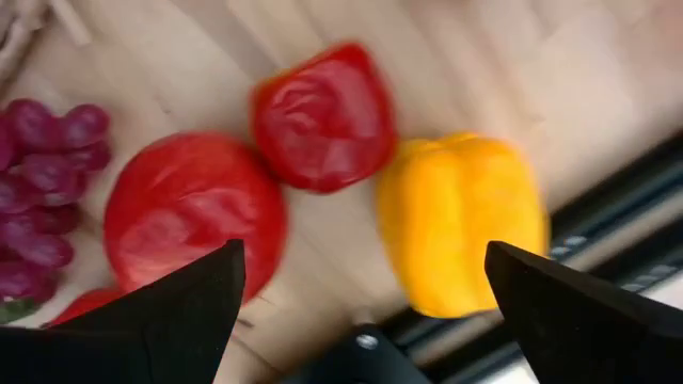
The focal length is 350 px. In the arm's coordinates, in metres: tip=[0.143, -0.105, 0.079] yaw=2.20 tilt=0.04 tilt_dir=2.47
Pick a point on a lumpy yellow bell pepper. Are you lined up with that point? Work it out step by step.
Lumpy yellow bell pepper: pixel (459, 196)
Going straight down, the gripper lands at: (351, 170)
Offset right in the image ≈ 0.042 m
Offset up in the image ≈ 0.004 m
Image right, in the arm's axes = (cos(yaw), sin(yaw)) = (cos(2.20), sin(2.20)) = (-0.589, 0.808)
Image up, in the arm's axes = (-sin(yaw), cos(yaw)) = (-0.808, -0.589)
Move = offset right × image right + offset up × image up = 0.042 × (-0.589, 0.808) + 0.004 × (-0.808, -0.589) = (-0.028, 0.032) m
New position = tip + move = (0.143, -0.105) + (-0.028, 0.032) = (0.115, -0.073) m
Distance to move = √((-0.028)² + 0.032²) = 0.043 m
Lined up (within 0.02 m)? 0.043 ≥ 0.02, so no
